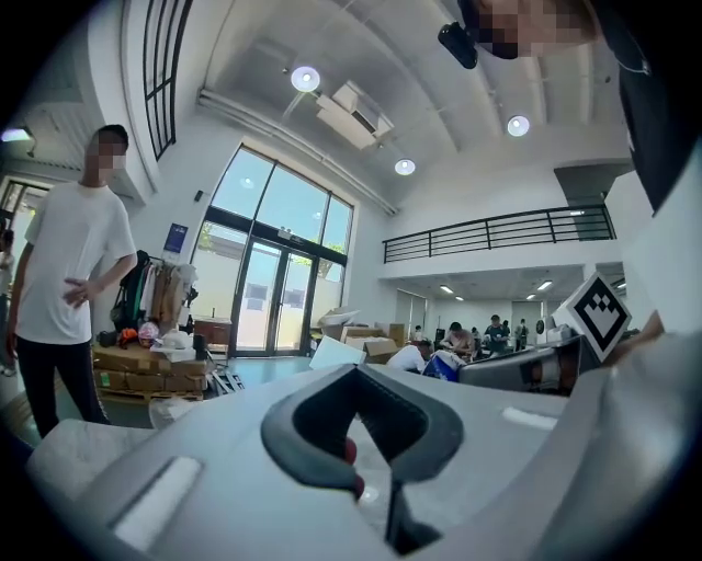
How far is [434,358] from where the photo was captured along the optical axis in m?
1.451

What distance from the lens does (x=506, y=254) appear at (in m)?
2.643

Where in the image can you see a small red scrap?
(351, 450)

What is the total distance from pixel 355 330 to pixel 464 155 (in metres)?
5.472

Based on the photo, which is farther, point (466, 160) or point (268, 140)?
point (466, 160)

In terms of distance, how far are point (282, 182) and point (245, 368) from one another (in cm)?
381.5

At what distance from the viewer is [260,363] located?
8.515 feet

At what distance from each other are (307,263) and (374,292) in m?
2.151

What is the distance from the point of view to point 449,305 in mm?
7118

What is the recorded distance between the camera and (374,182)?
4743mm

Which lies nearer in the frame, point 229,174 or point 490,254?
point 229,174

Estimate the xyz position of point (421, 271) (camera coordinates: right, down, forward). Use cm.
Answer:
(174.4, -28.0, 400.8)

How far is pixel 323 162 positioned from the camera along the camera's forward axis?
337.5cm

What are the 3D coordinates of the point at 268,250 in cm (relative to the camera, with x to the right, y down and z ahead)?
(-168.8, -64.0, 308.5)

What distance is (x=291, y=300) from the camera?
11.194 feet

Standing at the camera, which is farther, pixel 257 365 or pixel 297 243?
pixel 297 243

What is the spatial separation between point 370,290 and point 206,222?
4.132 meters

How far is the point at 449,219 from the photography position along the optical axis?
3808 millimetres
